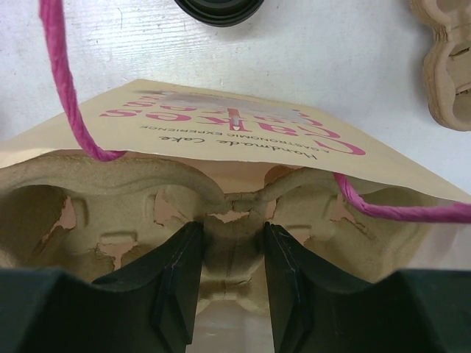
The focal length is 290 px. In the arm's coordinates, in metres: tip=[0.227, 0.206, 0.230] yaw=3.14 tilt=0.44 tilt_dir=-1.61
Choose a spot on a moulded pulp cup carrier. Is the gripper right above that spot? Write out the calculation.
Moulded pulp cup carrier: at (111, 191)
Spot straight below the gripper: (228, 211)
Gap right in the image ~ -0.043 m
Gap up in the image ~ 0.029 m
Image right, in the arm's axes = (cos(yaw), sin(yaw)) = (cos(3.14), sin(3.14)) = (-1.000, 0.002)
Image up, in the arm's axes = (-sin(yaw), cos(yaw)) = (-0.002, -1.000)
Move = gap right * image right + gap up * image up = -0.043 * (-1.000, 0.002) + 0.029 * (-0.002, -1.000) = (0.043, -0.029) m
Goal = tip + move = (0.227, 0.206) + (0.043, -0.029) = (0.270, 0.177) m
Length of the move = sqrt(0.043**2 + (-0.029)**2) = 0.052 m
Lined up (within 0.02 m)? 0.052 >= 0.02, so no
